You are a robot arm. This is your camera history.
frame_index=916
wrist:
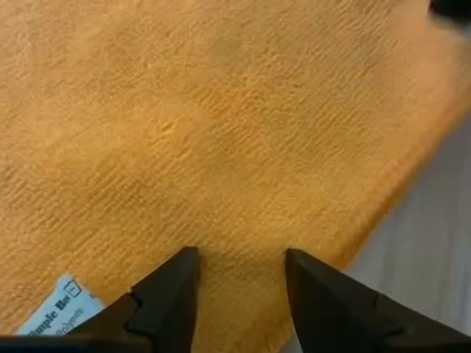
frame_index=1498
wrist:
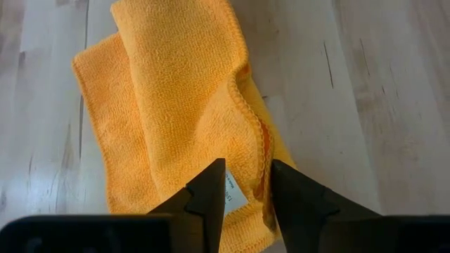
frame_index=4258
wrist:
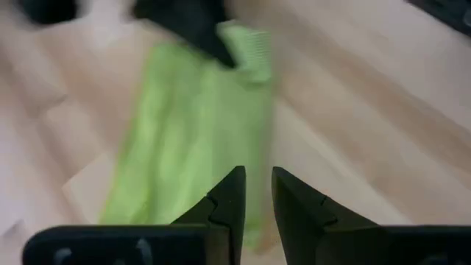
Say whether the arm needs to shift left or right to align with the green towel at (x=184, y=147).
left
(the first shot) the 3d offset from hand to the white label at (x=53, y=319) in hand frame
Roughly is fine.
left: 6 centimeters, down: 1 centimeter, back: 1 centimeter
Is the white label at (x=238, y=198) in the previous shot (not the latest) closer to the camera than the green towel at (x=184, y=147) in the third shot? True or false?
true
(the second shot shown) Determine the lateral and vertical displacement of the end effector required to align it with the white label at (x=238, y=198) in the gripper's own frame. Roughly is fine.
left: 0 centimeters, down: 2 centimeters
